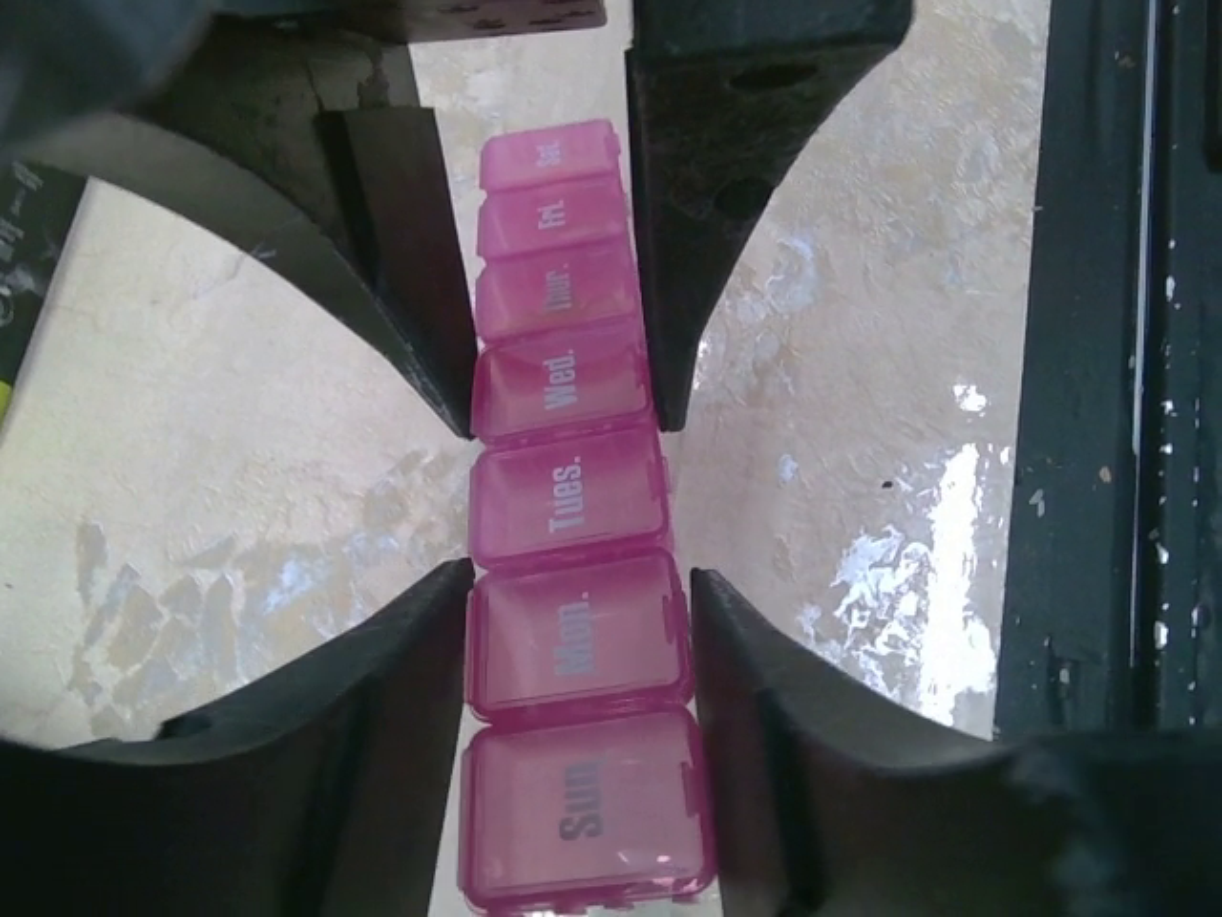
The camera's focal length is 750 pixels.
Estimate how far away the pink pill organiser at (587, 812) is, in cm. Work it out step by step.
Physical size ≈ 3.9 cm
Opposite edges: (462, 829), (707, 801)
Size in the image = √((707 − 462)² + (829 − 801)²) = 247 px
Distance = focal length × physical size / size in the image = 750 × 3.9 / 247 = 11.8 cm
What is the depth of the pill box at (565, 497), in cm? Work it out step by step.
Physical size ≈ 3.9 cm
Opposite edges: (471, 511), (667, 483)
Size in the image = √((667 − 471)² + (511 − 483)²) = 198 px
Distance = focal length × physical size / size in the image = 750 × 3.9 / 198 = 14.8 cm
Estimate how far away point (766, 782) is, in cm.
8.1
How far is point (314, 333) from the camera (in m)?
0.30
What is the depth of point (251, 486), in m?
0.28
